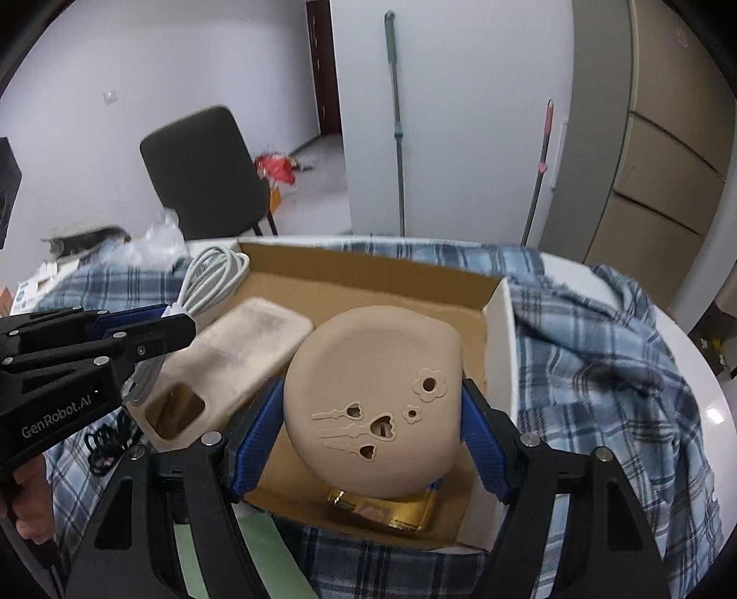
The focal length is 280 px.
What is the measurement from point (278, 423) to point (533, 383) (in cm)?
16.9

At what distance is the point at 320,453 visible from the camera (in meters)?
0.098

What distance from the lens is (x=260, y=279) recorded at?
0.260 m

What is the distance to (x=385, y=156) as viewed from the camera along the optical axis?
109.2 cm

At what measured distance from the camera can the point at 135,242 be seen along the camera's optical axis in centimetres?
26.8

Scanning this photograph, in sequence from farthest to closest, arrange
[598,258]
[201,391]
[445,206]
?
[445,206] → [598,258] → [201,391]

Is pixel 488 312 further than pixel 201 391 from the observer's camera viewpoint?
Yes

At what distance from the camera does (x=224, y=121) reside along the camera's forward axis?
2.206 ft

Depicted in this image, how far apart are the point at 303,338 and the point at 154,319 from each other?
109 millimetres

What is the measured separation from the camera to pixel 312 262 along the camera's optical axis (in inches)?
9.39

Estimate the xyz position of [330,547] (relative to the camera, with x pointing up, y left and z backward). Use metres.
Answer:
(-0.137, 0.021, -0.119)

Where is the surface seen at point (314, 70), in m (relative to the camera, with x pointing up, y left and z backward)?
(3.136, 0.697, -2.711)

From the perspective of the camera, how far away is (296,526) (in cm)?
12.7

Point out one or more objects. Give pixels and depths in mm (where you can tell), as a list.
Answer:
- round white table (710, 383)
- dark chair (203, 171): 746 mm

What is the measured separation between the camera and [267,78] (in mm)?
2026

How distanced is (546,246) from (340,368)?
131.9 cm

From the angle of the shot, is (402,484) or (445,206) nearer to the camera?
(402,484)

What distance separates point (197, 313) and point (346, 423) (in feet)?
0.354
